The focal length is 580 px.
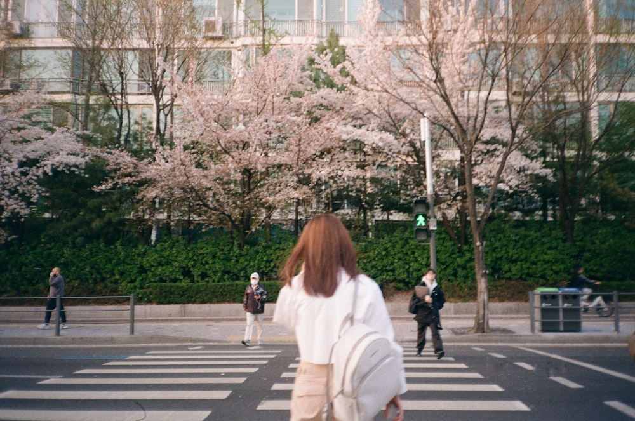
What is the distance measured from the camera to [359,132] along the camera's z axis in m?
21.4

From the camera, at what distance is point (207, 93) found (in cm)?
2253

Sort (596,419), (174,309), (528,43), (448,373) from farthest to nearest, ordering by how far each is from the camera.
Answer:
1. (174,309)
2. (528,43)
3. (448,373)
4. (596,419)

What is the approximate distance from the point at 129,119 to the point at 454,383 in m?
20.2

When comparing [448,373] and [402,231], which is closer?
[448,373]

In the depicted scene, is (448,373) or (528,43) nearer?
(448,373)

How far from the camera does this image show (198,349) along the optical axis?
13.3 meters

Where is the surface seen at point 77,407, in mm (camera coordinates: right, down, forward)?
(-2998, 2456, 7219)

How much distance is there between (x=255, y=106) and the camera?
74.1ft

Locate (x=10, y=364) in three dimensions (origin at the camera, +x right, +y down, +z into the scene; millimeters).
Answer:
(-5853, 2942, 11031)

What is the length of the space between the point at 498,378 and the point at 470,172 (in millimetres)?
7818

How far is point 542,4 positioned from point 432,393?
39.4ft

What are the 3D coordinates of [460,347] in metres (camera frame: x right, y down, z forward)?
(3.37, 3.23, 13.68)

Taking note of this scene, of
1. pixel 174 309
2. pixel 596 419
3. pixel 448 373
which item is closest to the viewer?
pixel 596 419

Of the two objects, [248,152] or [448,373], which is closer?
[448,373]

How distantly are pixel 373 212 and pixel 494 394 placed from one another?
1632 centimetres

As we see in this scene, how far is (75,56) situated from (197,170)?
997 cm

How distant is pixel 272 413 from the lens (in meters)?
6.79

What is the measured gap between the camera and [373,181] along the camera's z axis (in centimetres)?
2269

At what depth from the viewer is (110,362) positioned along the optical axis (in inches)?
436

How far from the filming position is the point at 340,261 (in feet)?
11.0

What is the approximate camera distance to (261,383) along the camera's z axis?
8.70 metres

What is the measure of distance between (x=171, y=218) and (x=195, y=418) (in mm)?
17731
